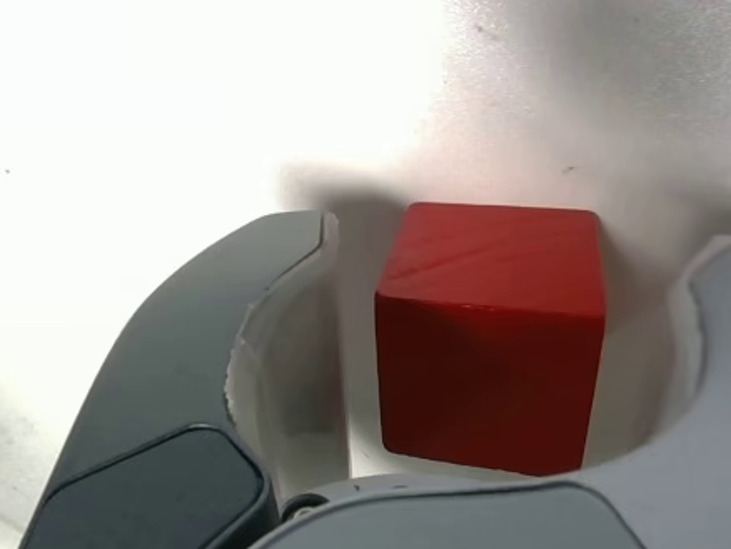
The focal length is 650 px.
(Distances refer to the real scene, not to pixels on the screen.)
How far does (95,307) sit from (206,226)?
0.053 m

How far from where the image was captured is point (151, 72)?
0.151 m

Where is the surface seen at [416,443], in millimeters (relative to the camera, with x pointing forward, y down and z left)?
(135, 35, -10)

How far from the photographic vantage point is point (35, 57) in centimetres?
15.6

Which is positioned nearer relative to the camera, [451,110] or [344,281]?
[451,110]

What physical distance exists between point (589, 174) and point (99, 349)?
0.155 metres

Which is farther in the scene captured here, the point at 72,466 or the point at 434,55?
the point at 434,55

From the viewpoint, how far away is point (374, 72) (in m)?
0.139

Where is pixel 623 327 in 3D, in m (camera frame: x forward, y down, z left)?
(0.156, 0.013, -0.060)

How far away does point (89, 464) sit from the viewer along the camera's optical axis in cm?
7.0

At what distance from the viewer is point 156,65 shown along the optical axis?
0.491ft

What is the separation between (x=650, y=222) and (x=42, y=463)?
9.13 inches

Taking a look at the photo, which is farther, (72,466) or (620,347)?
(620,347)

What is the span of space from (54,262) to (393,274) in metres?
0.118

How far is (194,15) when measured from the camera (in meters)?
0.141

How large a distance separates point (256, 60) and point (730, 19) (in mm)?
92

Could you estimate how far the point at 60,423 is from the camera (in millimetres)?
231

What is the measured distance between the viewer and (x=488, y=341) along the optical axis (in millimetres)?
118

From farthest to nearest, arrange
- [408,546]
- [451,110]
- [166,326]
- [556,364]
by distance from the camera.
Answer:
[451,110] → [556,364] → [166,326] → [408,546]

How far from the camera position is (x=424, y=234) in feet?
0.451

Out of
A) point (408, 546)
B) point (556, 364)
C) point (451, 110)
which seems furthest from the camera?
point (451, 110)

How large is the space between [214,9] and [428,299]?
79 mm

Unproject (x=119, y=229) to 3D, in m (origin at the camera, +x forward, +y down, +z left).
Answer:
(0.177, -0.013, 0.069)
